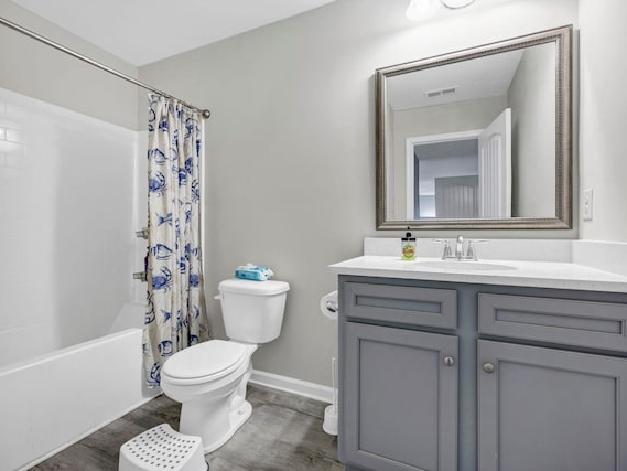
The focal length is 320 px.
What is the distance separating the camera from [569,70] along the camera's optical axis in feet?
4.67

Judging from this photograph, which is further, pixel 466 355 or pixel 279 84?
pixel 279 84

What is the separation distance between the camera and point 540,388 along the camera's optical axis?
1009 millimetres

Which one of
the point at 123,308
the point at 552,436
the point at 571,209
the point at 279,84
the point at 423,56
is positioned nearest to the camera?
the point at 552,436

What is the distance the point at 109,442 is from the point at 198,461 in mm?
548

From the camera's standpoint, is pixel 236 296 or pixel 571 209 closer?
pixel 571 209

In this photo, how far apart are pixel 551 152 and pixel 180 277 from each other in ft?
7.13

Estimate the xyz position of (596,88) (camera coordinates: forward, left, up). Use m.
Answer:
(1.27, -1.15, 0.60)

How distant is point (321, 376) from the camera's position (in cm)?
200

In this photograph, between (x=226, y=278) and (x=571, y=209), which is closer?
(x=571, y=209)

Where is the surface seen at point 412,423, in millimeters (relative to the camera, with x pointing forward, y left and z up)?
(1184, -373, -704)

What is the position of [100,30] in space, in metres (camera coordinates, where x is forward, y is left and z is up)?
(2.26, 1.52, 1.46)

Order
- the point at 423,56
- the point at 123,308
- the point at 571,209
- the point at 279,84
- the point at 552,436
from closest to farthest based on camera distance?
the point at 552,436 → the point at 571,209 → the point at 423,56 → the point at 279,84 → the point at 123,308

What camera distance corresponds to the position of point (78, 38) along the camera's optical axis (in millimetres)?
2350

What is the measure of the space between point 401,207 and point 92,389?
75.5 inches

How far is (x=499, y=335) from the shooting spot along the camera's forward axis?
1.07 meters

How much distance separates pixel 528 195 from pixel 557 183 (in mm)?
120

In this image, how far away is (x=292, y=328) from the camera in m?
2.07

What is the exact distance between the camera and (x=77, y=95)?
235 centimetres

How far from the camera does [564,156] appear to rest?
4.70 feet

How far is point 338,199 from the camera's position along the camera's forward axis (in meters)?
1.92

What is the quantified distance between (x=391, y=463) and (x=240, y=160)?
1919mm

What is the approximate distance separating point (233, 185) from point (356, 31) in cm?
125
